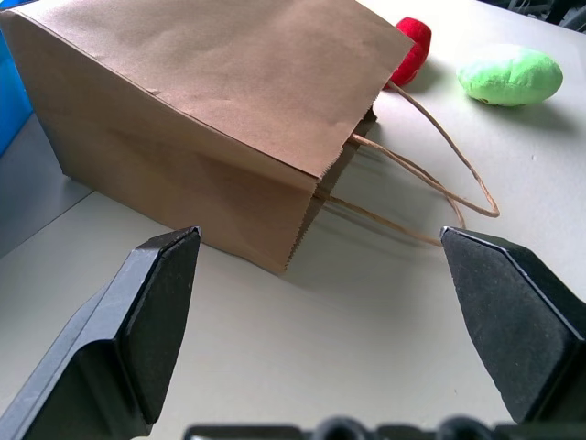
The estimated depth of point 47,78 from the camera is 7.0 inches.
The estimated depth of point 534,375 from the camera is 2.6 inches.
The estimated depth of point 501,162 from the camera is 12.2 inches.
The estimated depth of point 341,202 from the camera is 10.2 inches.
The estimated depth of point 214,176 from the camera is 6.9 inches.
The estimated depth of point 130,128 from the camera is 7.0 inches.
